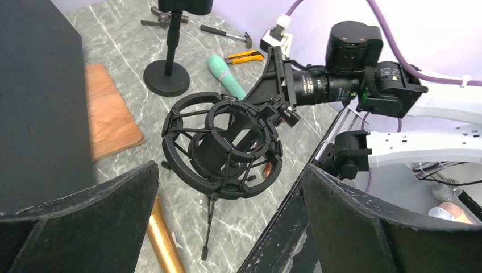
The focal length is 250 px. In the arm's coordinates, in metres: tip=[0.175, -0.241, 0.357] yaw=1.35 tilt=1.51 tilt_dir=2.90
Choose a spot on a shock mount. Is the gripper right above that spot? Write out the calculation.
Shock mount: pixel (221, 145)
Where the gripper would land: (169, 255)
Gap right in the image: about -0.004 m
Gap up in the image: about 0.018 m
Image right, in the arm's axes = (cos(yaw), sin(yaw)) = (cos(1.35), sin(1.35)) = (0.219, 0.976)
Image up, in the arm's axes = (-sin(yaw), cos(yaw)) = (-0.976, 0.219)
Move = gap right * image right + gap up * image up = -0.004 * (0.219, 0.976) + 0.018 * (-0.976, 0.219) = (-0.018, 0.000) m
New position = tip + move = (0.175, -0.241) + (-0.018, 0.000) = (0.157, -0.241) m
Length of the move = sqrt((-0.018)^2 + 0.000^2) = 0.018 m
Lined up (within 0.02 m)? 0.018 < 0.02, so yes
